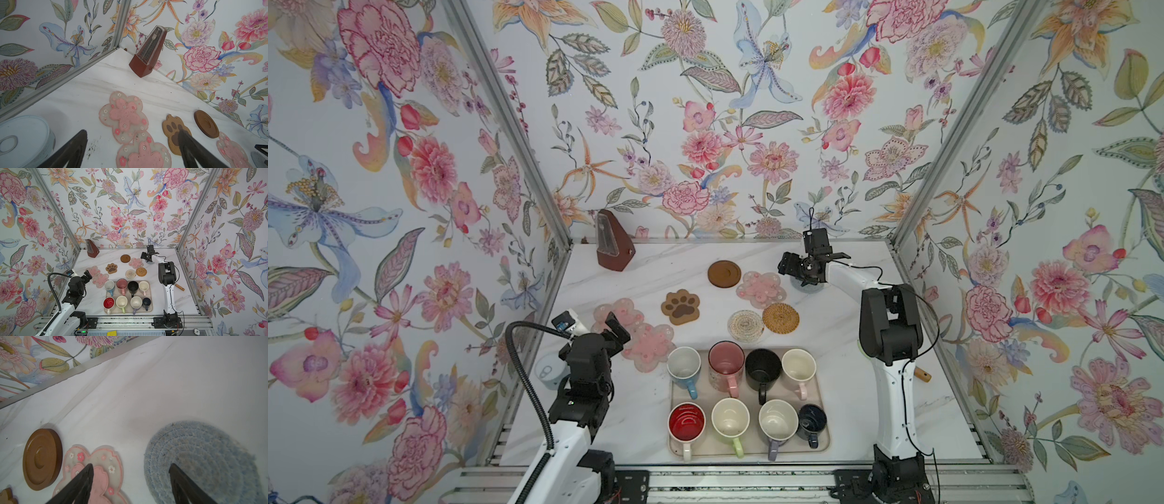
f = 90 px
- What's the camera's distance to the small white can near column 24, row 139 in centimeters?
- 14.3 cm
- Give me the range from the camera to point column 242, row 115. [centimeters]
- 53.0 cm
- Find the distance between point column 95, row 137 and the camera. [centimeters]
- 23.0 cm
- Depth difference? point column 214, row 75 vs. point column 78, row 100. [centimeters]
- 21.4 cm
